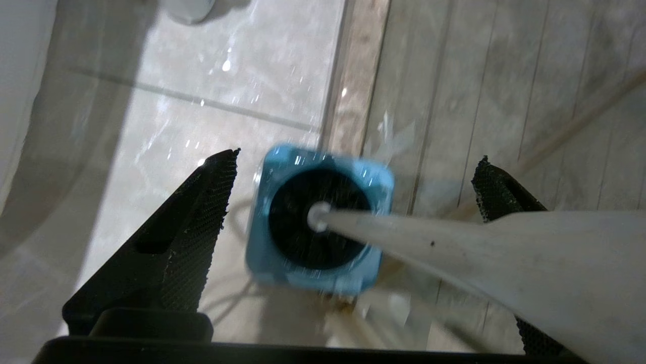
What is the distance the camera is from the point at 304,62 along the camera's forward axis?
412mm

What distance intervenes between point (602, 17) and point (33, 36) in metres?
0.757

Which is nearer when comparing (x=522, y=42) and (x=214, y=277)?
(x=214, y=277)

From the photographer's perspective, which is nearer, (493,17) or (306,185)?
(306,185)

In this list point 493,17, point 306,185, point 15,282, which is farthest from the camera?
point 493,17

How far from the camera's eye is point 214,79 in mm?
390

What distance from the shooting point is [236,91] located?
39.6cm

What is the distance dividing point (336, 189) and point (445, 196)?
0.244 m

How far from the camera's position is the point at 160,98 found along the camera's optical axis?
0.376m

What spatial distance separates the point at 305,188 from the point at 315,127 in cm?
19.0

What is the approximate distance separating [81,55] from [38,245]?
212mm

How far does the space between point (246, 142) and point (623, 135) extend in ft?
1.901

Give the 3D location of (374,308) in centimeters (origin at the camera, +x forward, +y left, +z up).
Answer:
(27.5, -4.2, -10.7)

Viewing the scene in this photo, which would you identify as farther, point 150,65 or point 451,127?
point 451,127

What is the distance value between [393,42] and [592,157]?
37.1 cm

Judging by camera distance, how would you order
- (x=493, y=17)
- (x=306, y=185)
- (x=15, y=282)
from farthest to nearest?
(x=493, y=17) > (x=15, y=282) > (x=306, y=185)

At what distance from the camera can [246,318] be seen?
41.0cm

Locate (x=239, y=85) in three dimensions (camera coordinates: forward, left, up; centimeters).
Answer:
(39.6, 10.3, 11.6)

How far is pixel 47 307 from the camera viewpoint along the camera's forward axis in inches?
13.90

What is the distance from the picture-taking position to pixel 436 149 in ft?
1.415

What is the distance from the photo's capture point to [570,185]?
48.8cm

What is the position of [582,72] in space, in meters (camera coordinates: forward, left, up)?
(0.492, -0.393, 0.167)

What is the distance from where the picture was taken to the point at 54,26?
35.1 cm
